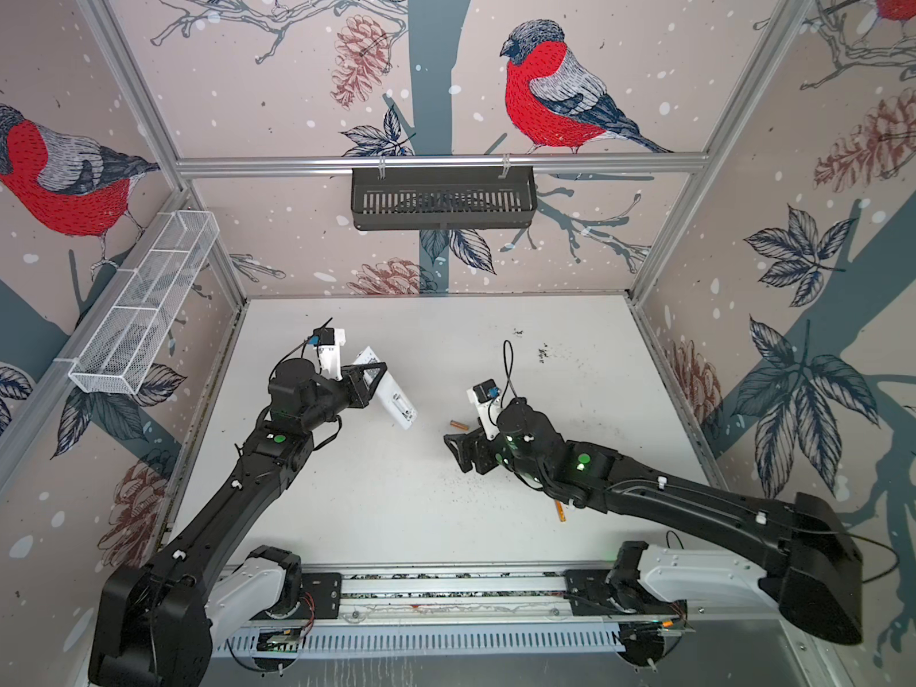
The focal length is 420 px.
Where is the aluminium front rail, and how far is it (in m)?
(403, 597), 0.762 m
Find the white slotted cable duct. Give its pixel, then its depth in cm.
(611, 641), 70.4 cm
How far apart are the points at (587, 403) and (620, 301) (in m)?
0.400
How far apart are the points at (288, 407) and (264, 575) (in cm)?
24.7
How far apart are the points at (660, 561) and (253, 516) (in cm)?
58.2
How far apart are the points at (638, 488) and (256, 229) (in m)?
1.049
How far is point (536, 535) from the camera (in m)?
0.822
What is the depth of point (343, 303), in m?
1.267
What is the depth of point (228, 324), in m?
1.267
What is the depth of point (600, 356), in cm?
110.1
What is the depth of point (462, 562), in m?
0.795
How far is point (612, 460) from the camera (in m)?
0.557
